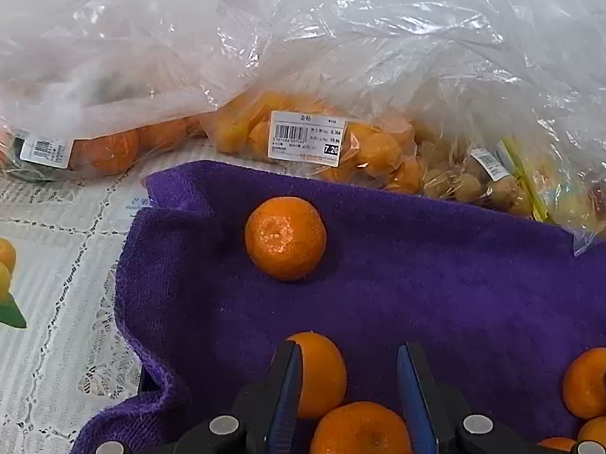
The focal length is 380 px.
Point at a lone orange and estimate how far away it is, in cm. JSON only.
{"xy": [286, 238], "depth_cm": 18.5}
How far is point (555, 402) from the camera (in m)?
0.19
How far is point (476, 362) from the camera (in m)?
0.20
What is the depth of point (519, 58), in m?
0.12
